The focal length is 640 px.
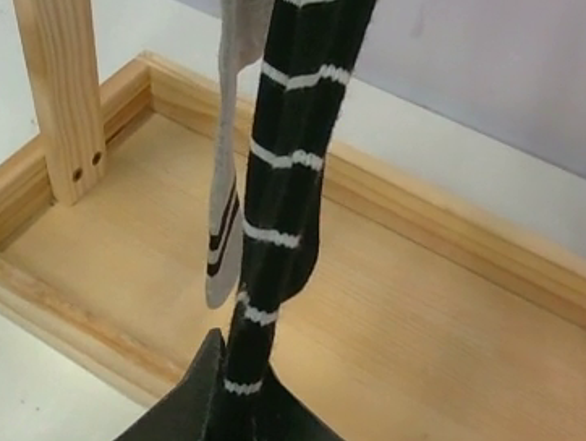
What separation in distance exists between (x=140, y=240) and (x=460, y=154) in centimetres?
29.7

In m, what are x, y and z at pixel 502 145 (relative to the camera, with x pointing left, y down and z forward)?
(-0.189, -0.068, 0.598)

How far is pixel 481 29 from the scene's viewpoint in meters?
0.568

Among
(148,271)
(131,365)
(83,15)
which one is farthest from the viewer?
(148,271)

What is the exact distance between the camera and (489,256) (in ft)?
1.539

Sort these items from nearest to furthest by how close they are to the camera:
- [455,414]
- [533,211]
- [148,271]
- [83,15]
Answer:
[83,15]
[455,414]
[148,271]
[533,211]

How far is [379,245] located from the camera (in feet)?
1.603

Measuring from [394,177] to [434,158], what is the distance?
0.116 meters

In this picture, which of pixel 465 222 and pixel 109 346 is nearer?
pixel 109 346

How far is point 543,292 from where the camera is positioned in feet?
1.529

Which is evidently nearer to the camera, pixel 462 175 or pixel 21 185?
pixel 21 185

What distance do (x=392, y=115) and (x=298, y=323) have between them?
0.828 feet

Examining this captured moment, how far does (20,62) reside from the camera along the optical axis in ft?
1.854

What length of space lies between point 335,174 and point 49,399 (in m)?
0.261

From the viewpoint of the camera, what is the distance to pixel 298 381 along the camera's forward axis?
1.327ft

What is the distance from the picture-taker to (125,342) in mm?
350

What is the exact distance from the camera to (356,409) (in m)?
0.399

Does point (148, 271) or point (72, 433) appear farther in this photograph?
point (148, 271)

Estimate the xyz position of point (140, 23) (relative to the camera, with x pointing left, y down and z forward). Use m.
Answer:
(0.153, -0.195, 0.629)

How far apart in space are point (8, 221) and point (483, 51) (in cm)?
42.1

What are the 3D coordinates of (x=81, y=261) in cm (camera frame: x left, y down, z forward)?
(14.8, 2.9, 43.3)

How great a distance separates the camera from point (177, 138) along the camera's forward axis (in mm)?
526

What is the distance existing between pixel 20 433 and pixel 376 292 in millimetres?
255
